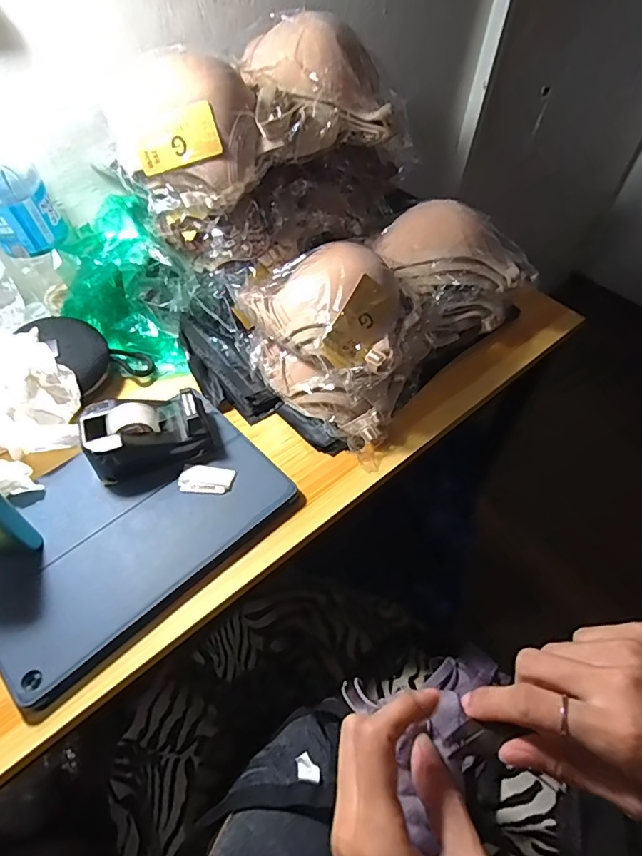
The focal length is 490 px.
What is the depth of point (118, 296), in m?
0.45
